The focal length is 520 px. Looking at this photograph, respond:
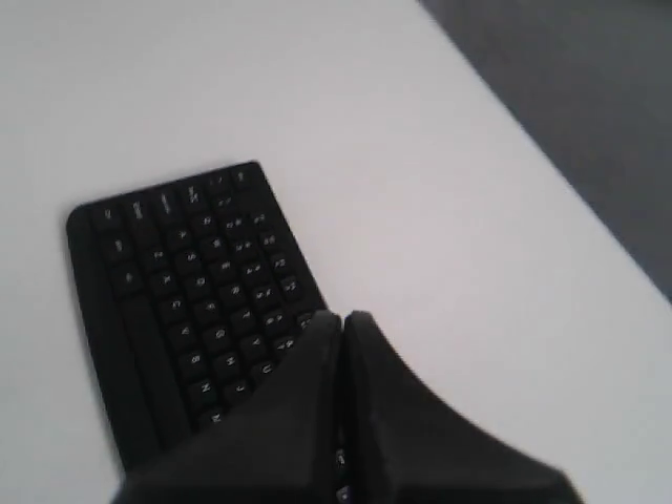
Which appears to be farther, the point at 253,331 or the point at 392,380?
the point at 253,331

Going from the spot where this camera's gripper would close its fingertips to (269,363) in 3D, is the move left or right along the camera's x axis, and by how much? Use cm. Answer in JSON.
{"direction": "left", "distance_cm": 4.4}

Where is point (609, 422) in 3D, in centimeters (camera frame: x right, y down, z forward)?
(20.4, 14.3, 39.0)

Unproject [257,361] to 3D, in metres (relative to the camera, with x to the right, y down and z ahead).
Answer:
(-0.049, 0.083, 0.330)

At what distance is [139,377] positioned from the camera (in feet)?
1.028

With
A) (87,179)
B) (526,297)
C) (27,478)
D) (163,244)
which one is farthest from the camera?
(526,297)

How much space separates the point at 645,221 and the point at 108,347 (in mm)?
879

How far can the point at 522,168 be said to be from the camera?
49.8 cm

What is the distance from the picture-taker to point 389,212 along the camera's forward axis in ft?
1.428

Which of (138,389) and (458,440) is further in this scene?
(138,389)

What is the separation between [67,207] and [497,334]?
332mm

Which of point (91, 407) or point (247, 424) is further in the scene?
point (91, 407)

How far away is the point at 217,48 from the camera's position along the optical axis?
1.568 ft

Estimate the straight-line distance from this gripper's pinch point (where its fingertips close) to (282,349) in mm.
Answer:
222

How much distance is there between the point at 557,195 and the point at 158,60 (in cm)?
38.3

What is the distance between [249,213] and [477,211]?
8.05 inches

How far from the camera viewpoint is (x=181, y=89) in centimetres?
44.5

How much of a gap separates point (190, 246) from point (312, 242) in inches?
3.71

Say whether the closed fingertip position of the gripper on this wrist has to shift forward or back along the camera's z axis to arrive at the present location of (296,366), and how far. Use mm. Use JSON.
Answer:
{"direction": "back", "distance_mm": 32}

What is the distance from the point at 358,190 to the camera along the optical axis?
439 mm

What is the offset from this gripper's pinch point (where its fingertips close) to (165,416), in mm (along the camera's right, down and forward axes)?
(-101, 74, 183)

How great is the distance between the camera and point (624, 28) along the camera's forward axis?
79.8 cm

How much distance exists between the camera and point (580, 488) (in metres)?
0.359

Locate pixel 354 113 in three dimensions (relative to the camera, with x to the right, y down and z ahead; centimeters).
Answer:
(1.7, -10.9, 48.0)

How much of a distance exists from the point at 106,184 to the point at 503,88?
2.770 feet

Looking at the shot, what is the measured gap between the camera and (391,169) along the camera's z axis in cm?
45.8

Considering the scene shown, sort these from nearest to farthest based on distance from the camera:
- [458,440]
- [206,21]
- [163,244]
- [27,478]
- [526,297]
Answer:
[458,440], [27,478], [163,244], [526,297], [206,21]
